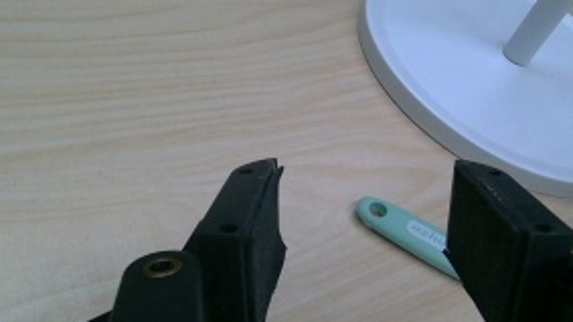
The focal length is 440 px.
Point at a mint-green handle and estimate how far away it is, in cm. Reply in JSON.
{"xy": [405, 229], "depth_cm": 18.6}
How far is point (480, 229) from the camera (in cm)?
9.4
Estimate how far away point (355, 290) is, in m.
0.173
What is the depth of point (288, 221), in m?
0.181
